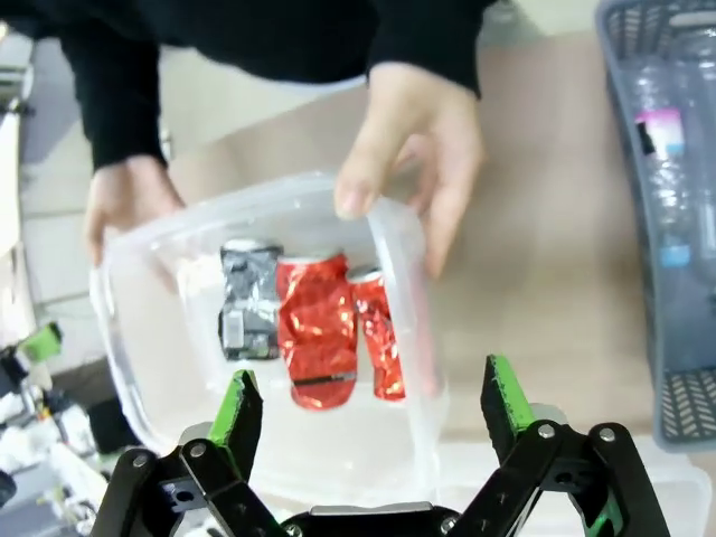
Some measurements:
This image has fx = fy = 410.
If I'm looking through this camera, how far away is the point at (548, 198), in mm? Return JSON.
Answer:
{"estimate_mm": 333}
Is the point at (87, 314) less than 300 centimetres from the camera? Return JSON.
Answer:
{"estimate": true}
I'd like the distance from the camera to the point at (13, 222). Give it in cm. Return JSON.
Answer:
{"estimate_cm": 138.5}
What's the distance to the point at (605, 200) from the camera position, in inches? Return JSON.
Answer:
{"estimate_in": 12.1}
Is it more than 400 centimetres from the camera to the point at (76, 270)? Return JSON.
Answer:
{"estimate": false}
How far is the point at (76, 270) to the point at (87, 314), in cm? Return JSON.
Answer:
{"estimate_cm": 27.6}
